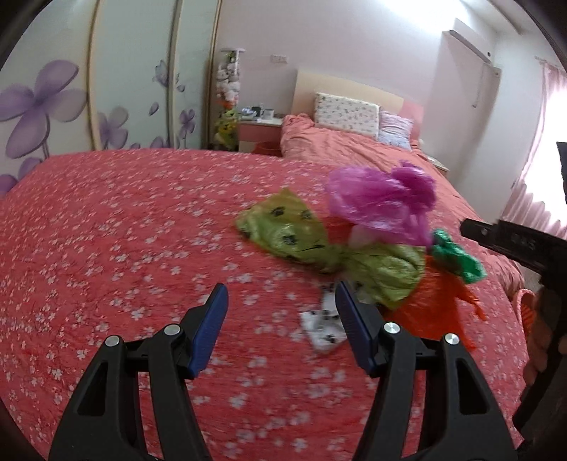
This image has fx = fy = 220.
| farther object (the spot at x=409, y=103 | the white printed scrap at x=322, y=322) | spot at x=409, y=103 |
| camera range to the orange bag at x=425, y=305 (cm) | 14 |
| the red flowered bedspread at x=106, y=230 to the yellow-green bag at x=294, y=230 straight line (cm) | 23 |
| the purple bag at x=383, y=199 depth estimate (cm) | 20 |
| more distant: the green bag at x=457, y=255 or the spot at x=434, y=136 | spot at x=434, y=136 |
